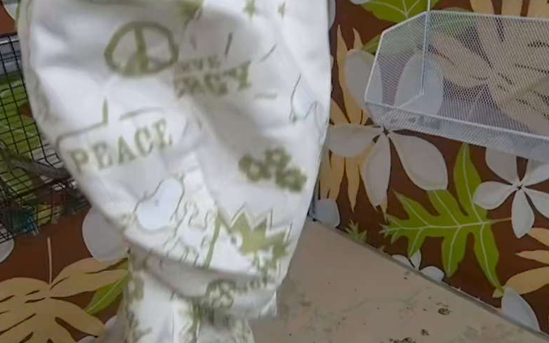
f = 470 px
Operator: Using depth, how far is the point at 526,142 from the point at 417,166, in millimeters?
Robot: About 284mm apart.
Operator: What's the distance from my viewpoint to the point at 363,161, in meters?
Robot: Around 0.893m.
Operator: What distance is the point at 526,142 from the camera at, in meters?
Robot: 0.531m, roughly.
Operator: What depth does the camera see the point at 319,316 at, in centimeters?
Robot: 70.9cm.
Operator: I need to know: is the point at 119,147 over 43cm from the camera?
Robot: No
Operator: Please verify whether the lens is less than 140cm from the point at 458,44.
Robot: Yes
